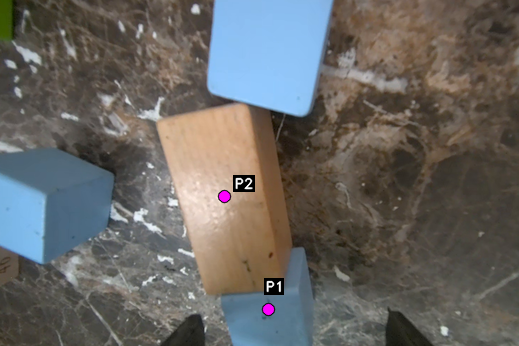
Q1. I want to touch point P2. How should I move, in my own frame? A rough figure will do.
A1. Go 23 millimeters to the left, 52 millimeters up and 5 millimeters forward.

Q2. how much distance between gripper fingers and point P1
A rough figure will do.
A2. That's about 16 millimeters.

